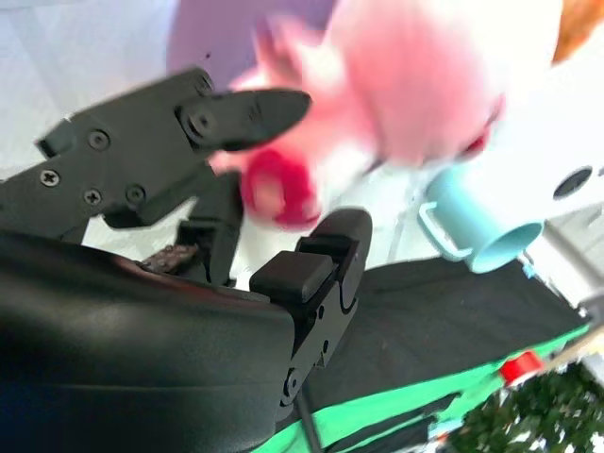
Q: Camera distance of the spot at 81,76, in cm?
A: Estimated at 20.5 centimetres.
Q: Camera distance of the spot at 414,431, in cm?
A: Estimated at 105.8 centimetres.
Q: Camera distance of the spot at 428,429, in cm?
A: Estimated at 110.8 centimetres.
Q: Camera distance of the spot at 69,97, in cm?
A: Estimated at 21.0 centimetres.
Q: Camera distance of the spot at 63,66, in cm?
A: Estimated at 19.8 centimetres.
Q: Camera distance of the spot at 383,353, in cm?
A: Estimated at 72.3 centimetres.
